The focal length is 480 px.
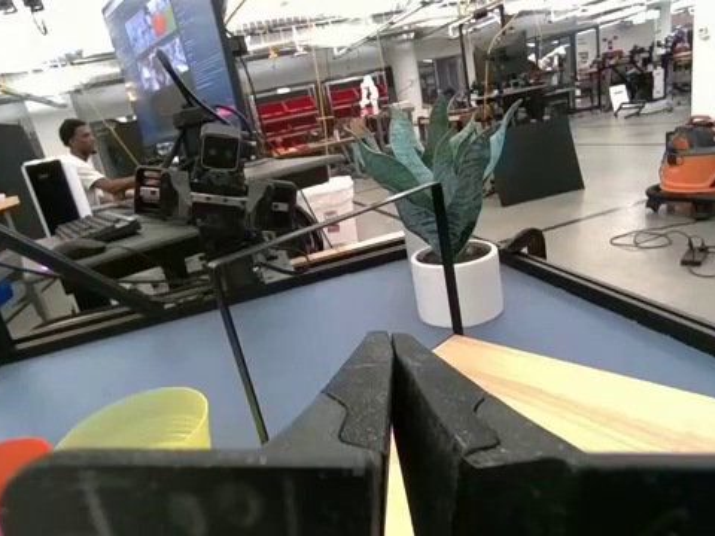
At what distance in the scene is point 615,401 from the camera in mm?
300

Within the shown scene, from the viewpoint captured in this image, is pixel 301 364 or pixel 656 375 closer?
pixel 656 375

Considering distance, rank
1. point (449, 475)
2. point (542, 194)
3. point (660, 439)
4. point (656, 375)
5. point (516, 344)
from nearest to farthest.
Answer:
1. point (449, 475)
2. point (660, 439)
3. point (656, 375)
4. point (516, 344)
5. point (542, 194)

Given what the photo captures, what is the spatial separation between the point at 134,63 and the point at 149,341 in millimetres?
1040

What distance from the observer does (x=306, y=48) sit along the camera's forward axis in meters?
4.06

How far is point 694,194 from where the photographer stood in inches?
115.58

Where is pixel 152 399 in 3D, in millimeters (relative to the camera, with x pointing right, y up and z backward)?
(-188, -121, -432)

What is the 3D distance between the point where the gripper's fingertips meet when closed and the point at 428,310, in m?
0.47

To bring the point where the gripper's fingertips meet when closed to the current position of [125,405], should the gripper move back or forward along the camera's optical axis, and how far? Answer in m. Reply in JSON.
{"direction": "forward", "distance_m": 0.317}

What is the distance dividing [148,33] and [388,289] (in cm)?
104.8

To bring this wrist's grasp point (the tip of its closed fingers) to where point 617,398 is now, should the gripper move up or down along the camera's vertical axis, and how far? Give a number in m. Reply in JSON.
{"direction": "down", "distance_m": 0.062}

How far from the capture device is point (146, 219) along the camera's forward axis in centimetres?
123.7

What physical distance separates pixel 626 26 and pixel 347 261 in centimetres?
492.7

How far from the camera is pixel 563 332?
0.51 metres

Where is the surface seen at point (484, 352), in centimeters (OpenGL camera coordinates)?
(10.2, -6.8, -38.8)

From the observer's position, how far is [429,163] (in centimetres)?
55.1

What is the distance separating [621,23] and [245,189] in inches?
202.01

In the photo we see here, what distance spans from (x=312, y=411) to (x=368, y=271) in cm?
76.1

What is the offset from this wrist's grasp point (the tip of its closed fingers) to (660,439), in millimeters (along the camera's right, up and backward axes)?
(156, -74, -152)

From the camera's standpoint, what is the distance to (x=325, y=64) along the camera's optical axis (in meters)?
4.14

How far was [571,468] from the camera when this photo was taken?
0.04 metres

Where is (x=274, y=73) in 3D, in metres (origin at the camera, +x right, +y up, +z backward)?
(-0.704, 1.647, -4.044)

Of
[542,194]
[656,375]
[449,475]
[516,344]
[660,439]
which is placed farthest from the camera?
[542,194]

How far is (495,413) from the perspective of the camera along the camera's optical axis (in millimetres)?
68

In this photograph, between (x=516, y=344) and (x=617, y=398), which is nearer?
(x=617, y=398)

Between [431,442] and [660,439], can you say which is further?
[660,439]

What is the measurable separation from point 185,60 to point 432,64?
11.342 feet
